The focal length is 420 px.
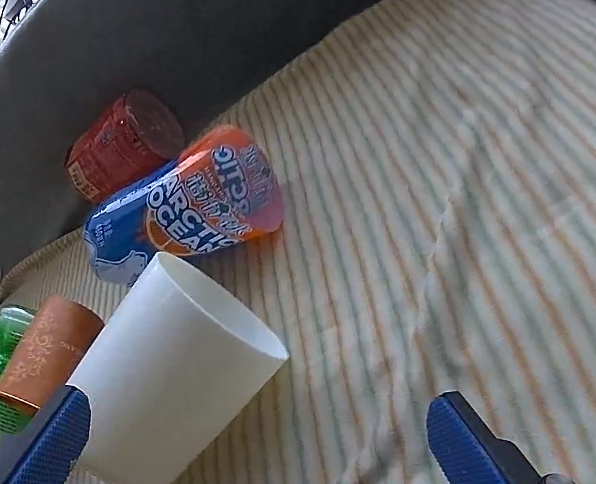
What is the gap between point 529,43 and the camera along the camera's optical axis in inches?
7.69

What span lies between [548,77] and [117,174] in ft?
1.113

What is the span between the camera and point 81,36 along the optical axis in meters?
0.315

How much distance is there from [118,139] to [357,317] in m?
0.263

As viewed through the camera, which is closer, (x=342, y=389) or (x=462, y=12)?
(x=342, y=389)

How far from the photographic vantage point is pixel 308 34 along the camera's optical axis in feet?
1.161

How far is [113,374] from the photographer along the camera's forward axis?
15.0 cm

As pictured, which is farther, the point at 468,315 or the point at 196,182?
the point at 196,182

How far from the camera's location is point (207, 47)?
0.349m

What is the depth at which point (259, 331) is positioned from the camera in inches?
7.61

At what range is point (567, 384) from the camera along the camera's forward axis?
0.119m

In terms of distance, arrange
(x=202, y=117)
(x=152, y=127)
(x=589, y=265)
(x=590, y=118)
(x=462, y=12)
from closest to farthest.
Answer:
(x=589, y=265) → (x=590, y=118) → (x=462, y=12) → (x=152, y=127) → (x=202, y=117)

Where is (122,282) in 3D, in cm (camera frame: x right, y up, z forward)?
(-11.1, -2.5, 25.3)

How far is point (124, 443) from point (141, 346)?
43 mm

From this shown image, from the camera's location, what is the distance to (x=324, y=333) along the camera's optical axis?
187mm

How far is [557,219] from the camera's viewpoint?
5.86 inches

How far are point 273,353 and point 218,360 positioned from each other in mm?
31

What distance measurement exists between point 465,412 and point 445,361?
0.184 ft

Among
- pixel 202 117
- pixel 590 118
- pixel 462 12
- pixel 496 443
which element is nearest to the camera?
pixel 496 443

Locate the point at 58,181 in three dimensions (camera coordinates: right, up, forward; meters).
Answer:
(-0.261, 0.071, 0.412)

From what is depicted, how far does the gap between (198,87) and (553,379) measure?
36.4cm

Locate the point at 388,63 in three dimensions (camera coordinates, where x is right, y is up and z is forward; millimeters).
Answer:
(60, 116, 254)

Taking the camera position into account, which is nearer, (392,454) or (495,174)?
(392,454)
